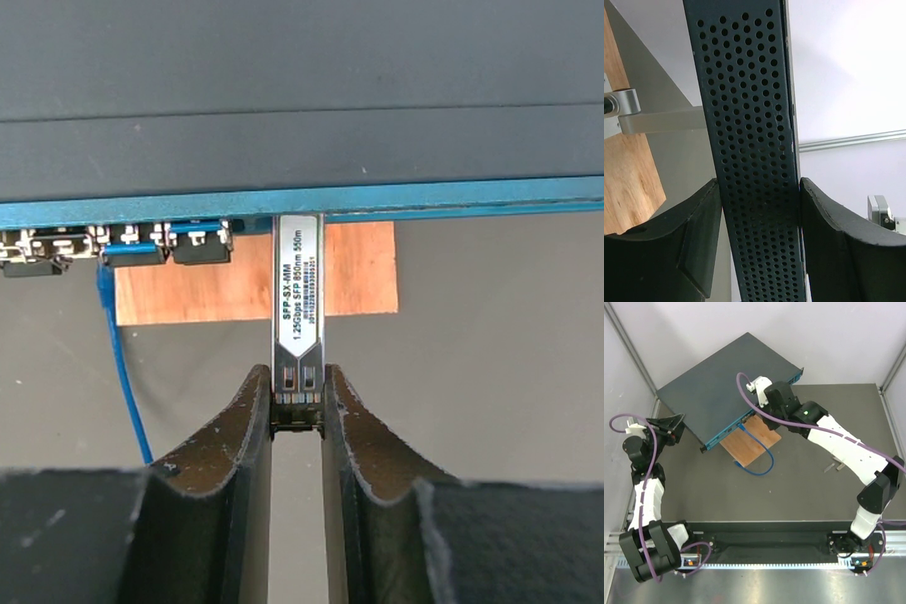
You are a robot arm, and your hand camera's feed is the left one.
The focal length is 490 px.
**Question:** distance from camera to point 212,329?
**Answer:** From where the picture was taken, point 212,329 is about 394 millimetres away.

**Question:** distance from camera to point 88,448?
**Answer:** From where the picture was taken, point 88,448 is about 381 millimetres away.

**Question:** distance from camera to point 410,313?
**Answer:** From where the picture was taken, point 410,313 is about 413 millimetres away.

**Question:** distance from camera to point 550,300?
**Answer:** From where the picture was taken, point 550,300 is about 428 millimetres away.

